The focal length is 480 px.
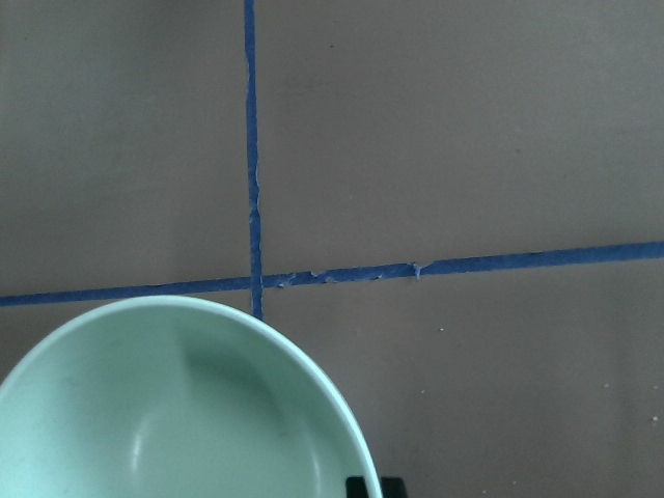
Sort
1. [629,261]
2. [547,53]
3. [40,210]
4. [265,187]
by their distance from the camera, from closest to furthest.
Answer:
[629,261]
[547,53]
[265,187]
[40,210]

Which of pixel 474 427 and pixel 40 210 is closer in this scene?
pixel 474 427

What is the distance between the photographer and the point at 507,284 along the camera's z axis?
1.048 ft

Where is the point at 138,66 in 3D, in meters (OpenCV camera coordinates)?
(-0.188, -0.174, 0.462)

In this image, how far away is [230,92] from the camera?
0.42 meters

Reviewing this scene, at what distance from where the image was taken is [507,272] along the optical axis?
32.1cm

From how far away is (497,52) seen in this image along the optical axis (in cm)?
34.3

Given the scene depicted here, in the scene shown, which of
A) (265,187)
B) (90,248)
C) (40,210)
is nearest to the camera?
(265,187)

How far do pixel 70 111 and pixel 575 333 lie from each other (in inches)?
19.56

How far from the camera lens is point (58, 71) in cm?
50.1

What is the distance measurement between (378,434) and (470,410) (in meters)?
0.07

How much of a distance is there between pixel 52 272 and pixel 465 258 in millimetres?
385

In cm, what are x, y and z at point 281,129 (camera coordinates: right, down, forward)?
(-4.3, -9.8, 39.7)

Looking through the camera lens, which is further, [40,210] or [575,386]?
[40,210]

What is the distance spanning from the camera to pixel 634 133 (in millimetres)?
305

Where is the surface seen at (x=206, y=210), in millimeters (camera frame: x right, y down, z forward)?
(-108, -32, 410)

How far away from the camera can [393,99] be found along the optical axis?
366 millimetres

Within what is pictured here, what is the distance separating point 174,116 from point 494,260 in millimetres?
305

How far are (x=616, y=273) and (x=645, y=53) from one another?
0.14 m

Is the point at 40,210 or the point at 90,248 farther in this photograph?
the point at 40,210

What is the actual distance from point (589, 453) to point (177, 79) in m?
0.44

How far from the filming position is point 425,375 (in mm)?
330

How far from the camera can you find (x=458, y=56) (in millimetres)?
353
